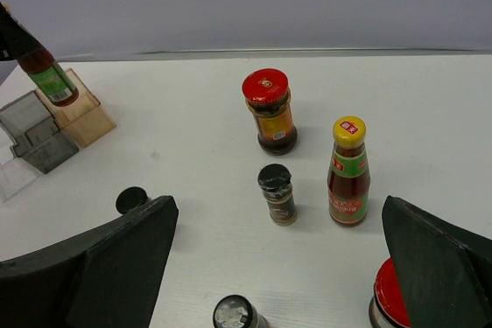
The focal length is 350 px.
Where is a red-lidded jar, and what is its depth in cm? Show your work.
Location: (265, 87)
Edge pixels: (253, 115), (290, 108)
Apparent size = √((290 − 253)² + (115 − 108)²) = 38 px
Real size ≈ 5.4 cm
Distance from the camera = focal length × real size / apparent size = 350 × 5.4 / 38 = 49.7 cm
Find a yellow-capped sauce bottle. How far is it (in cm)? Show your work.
Location: (348, 172)
Edge pixels: (329, 171), (369, 171)
Apparent size = 369 − 329 = 40 px
Real size ≈ 4.4 cm
Distance from the camera = focal length × real size / apparent size = 350 × 4.4 / 40 = 38.5 cm
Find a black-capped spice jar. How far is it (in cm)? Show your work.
Location: (273, 179)
Edge pixels: (266, 199), (291, 190)
Apparent size = √((291 − 266)² + (199 − 190)²) = 27 px
Real size ≈ 3.5 cm
Distance from the camera = focal length × real size / apparent size = 350 × 3.5 / 27 = 45.4 cm
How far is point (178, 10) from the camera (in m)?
0.712
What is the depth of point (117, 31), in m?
0.783
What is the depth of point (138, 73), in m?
0.762
